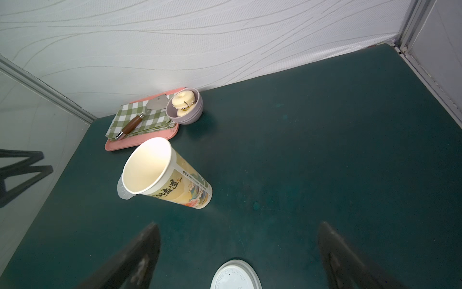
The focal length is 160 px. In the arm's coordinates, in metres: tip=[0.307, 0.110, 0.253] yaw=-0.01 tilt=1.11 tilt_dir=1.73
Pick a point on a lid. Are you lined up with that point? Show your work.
Lid: pixel (234, 275)
Where the gripper would land if lowered vertically: (277, 257)
Offset right in the picture ≈ -0.077 m
Offset up in the picture ≈ -0.025 m
Picture right, in the arm's axes = (cos(yaw), sin(yaw)) = (cos(-0.01), sin(-0.01)) = (1.000, -0.010)
Picture up, in the arm's axes = (-sin(yaw), cos(yaw)) = (0.010, 1.000)
Move = offset right * picture right + offset up * picture up = -0.077 * (1.000, -0.010) + (-0.025) * (0.010, 1.000) = (-0.077, -0.024) m
Target = tip + move = (0.307, 0.110) + (-0.077, -0.024) = (0.230, 0.086) m
Length of the move = sqrt((-0.077)^2 + (-0.024)^2) = 0.081 m
Lined up (within 0.02 m)? 0.081 >= 0.02, so no
